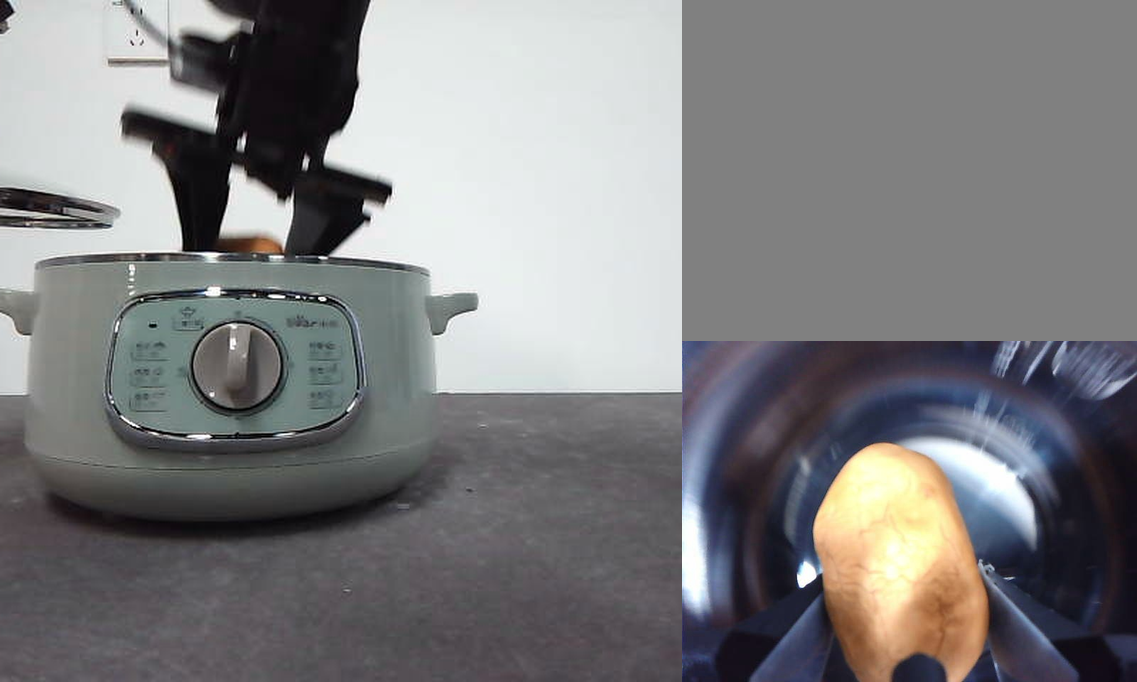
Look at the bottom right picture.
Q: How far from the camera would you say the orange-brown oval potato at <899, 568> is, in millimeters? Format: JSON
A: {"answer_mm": 86}
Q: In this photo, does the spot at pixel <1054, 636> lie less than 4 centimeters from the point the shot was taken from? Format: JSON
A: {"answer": false}
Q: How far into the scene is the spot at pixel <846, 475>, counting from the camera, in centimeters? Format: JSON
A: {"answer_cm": 10.2}
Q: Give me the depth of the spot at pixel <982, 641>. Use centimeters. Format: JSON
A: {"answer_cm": 9.7}
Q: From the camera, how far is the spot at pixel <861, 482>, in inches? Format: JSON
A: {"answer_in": 3.8}
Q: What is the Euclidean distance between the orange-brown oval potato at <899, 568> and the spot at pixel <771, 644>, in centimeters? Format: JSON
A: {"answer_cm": 3.6}
